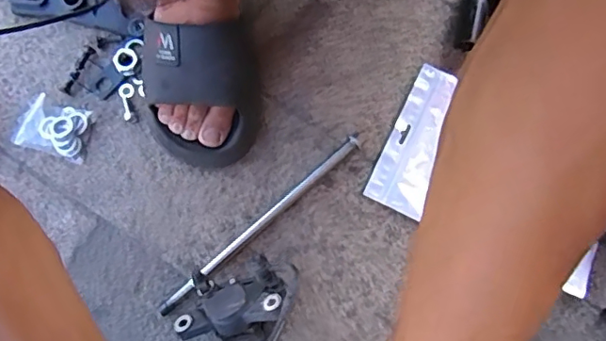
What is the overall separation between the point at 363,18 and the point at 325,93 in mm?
97

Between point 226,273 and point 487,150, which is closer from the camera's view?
point 487,150

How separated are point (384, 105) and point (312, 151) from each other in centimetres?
9.2

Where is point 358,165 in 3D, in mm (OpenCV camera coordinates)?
(59, -5, 567)

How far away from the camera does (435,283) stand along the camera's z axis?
231 mm

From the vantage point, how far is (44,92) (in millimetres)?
571

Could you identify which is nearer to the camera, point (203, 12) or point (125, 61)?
point (203, 12)

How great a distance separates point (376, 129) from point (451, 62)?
110 millimetres

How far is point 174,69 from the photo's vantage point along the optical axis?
52.2 centimetres

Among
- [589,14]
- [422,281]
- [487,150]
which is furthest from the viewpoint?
[422,281]

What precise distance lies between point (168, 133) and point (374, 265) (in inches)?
9.68

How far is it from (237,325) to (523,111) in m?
0.336

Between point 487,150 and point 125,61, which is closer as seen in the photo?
point 487,150

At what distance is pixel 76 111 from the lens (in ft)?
1.865

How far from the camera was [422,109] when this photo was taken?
572 millimetres

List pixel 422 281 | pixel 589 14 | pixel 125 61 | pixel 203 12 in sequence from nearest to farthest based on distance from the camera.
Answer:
1. pixel 589 14
2. pixel 422 281
3. pixel 203 12
4. pixel 125 61

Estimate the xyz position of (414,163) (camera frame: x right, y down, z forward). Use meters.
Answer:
(0.116, -0.007, 0.561)

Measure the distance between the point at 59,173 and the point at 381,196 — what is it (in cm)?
33.3

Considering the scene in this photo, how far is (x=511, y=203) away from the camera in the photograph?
0.206 meters

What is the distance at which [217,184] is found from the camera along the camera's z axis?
56.0 centimetres

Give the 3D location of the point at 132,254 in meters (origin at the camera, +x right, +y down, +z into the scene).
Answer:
(-0.173, 0.085, 0.546)

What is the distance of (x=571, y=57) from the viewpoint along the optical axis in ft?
0.623

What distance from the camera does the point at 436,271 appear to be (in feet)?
0.759
